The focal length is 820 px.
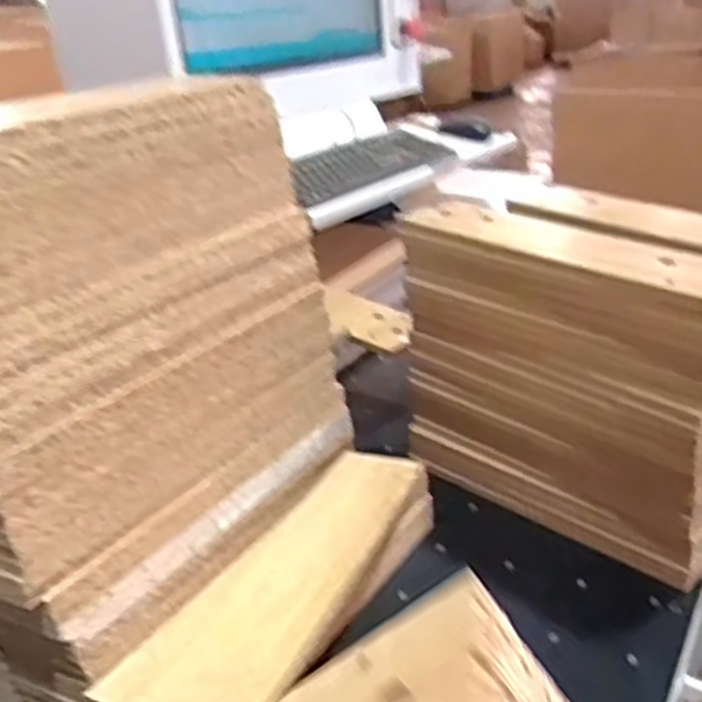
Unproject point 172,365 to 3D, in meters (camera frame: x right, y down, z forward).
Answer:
(-0.135, 0.014, 0.665)

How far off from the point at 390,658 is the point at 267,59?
1.186 meters

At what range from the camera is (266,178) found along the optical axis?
755 mm

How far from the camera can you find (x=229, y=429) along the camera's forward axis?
72.4cm

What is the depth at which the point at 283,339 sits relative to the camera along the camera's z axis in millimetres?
778

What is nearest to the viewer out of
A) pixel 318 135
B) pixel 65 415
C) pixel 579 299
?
pixel 65 415

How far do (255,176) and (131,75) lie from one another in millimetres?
515

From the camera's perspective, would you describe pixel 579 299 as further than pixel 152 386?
Yes

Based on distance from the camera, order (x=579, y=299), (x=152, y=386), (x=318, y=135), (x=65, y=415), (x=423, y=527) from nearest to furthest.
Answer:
(x=65, y=415), (x=152, y=386), (x=579, y=299), (x=423, y=527), (x=318, y=135)

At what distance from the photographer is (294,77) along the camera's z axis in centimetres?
134.5

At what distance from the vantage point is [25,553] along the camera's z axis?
0.570 meters

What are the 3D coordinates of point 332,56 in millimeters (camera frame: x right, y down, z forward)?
(-21, -458, 1393)

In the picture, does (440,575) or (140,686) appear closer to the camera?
(140,686)

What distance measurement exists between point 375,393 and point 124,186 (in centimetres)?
59.2

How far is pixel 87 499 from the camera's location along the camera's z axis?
608mm

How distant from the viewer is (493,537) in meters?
0.825

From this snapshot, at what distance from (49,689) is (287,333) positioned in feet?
1.167

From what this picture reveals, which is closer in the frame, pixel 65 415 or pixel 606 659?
pixel 65 415

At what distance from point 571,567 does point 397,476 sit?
7.75 inches

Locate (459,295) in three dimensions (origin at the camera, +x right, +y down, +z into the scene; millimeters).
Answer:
(111, -54, 839)

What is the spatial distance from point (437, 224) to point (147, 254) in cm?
31.9

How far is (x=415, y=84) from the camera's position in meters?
1.547

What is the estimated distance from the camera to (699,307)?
61.1cm
